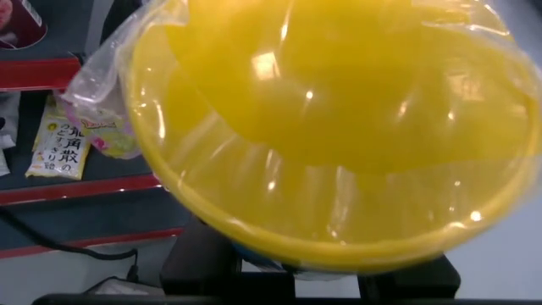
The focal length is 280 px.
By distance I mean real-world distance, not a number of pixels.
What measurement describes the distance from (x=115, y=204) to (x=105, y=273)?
26.1 centimetres

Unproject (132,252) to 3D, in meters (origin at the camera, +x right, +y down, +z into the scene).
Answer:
(-0.550, 0.401, 1.114)

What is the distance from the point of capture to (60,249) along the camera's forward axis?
1044 mm

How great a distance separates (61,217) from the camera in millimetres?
1061

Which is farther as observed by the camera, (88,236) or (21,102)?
(88,236)

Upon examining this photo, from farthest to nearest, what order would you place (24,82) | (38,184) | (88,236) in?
1. (88,236)
2. (38,184)
3. (24,82)

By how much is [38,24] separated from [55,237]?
0.958m

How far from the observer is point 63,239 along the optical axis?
1035mm

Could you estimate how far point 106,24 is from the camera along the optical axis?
1.460 ft

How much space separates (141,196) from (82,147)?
410 millimetres

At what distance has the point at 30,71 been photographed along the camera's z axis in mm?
372

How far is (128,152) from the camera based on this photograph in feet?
2.419

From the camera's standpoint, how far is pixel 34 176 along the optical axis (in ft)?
2.357

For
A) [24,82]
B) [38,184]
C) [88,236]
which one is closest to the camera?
[24,82]

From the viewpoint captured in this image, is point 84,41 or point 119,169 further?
point 119,169

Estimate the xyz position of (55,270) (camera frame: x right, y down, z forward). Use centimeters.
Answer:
(-81.0, 44.5, 105.2)

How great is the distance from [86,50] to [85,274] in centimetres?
101.0

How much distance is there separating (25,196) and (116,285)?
36.7 centimetres

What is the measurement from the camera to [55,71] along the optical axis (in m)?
0.377

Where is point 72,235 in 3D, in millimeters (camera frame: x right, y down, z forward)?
(-740, 309, 1042)

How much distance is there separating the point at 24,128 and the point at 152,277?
690 millimetres

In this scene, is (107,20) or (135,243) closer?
(107,20)

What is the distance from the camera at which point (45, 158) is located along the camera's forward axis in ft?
2.355
